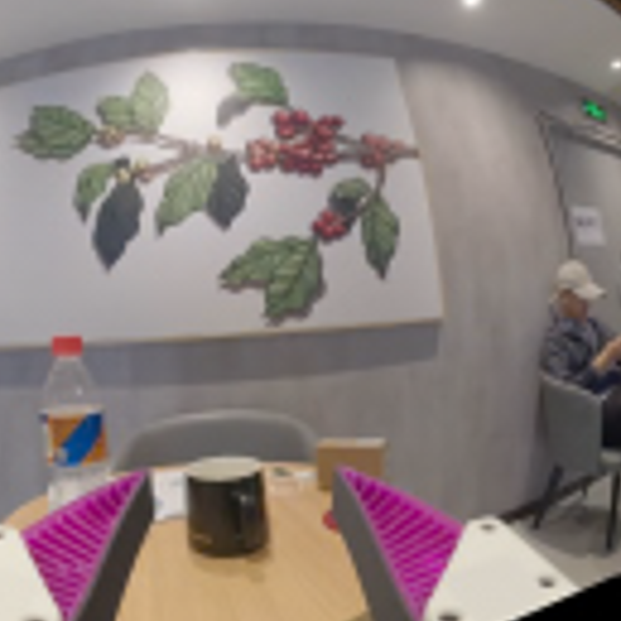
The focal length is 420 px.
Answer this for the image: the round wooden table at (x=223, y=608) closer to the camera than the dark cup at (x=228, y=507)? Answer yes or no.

Yes

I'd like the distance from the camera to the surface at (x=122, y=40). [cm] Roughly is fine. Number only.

150

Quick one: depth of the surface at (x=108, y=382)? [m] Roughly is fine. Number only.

1.42

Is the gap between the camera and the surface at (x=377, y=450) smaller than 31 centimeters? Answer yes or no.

No

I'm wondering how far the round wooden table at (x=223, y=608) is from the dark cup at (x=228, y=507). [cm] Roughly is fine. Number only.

12

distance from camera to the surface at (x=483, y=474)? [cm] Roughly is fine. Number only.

174

